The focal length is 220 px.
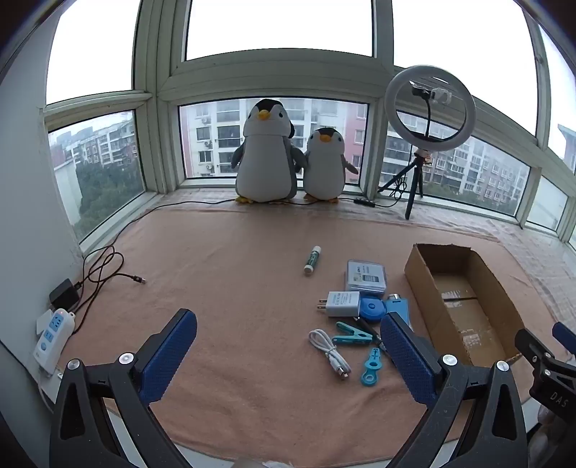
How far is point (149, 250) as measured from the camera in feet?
1.407

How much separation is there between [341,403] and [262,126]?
1.961 ft

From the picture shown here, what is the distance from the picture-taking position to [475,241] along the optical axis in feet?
1.654

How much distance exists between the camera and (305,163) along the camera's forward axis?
0.598 meters

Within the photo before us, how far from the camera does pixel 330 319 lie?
0.310 meters

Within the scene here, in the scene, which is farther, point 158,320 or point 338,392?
point 158,320

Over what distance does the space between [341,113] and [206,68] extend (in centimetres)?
44.9

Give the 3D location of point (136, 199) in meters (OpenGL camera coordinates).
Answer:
(-0.521, 0.157, -0.612)

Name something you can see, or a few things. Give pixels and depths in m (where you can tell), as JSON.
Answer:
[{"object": "pink cloth", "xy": [223, 274], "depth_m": 0.383}, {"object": "white cable", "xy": [329, 351]}, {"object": "grey case", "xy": [365, 276], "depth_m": 0.353}, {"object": "white charger", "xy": [342, 302], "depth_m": 0.302}, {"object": "blue tape measure", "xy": [373, 309], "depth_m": 0.308}, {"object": "glue stick", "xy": [311, 259], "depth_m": 0.401}]

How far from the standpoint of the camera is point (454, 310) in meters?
0.303

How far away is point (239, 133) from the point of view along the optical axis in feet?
2.170

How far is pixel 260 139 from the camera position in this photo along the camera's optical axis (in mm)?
538

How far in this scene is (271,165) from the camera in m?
0.571

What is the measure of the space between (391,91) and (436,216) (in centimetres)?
43.5

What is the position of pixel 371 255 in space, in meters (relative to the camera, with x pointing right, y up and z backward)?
(0.171, -0.022, -0.439)

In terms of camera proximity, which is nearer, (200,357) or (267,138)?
(200,357)

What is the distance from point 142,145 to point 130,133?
0.211ft

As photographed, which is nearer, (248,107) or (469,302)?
(469,302)
